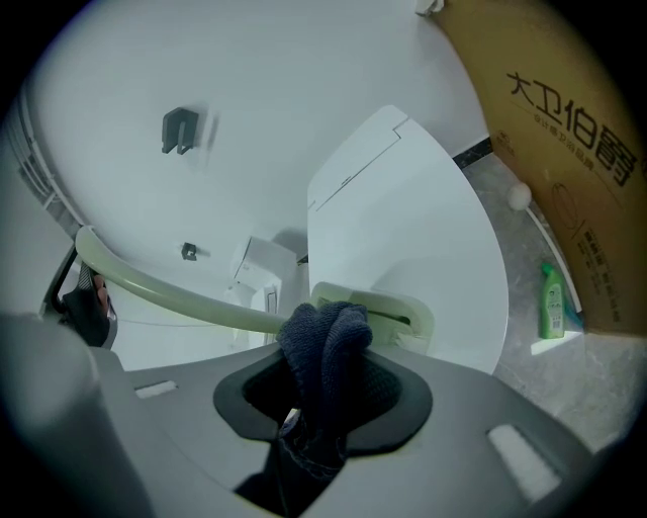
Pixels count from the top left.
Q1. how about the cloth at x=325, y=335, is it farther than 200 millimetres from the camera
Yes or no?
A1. No.

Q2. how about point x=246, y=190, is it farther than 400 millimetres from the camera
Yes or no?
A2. Yes.

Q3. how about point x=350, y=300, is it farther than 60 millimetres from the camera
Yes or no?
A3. Yes.

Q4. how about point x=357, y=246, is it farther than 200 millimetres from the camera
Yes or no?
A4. Yes.

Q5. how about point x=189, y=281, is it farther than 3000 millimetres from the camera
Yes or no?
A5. No.

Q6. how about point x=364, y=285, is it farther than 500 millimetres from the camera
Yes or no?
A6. No.

